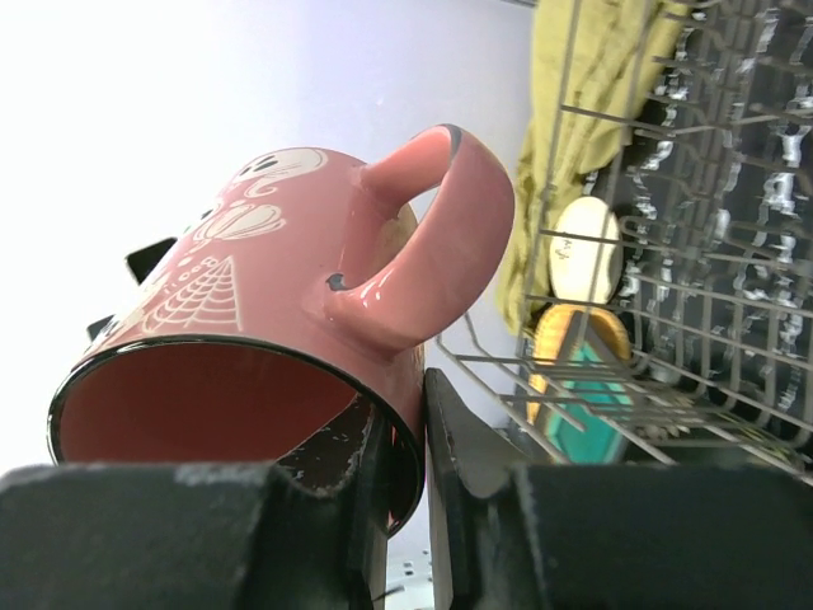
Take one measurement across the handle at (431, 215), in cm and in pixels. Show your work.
True span ≈ 5.0 cm
Edge pixels: (390, 351), (458, 129)
Span in the image = √((458 − 390)² + (351 − 129)²) = 232 px
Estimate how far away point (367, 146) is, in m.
0.763
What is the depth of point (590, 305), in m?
0.560
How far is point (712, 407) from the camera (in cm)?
42.1
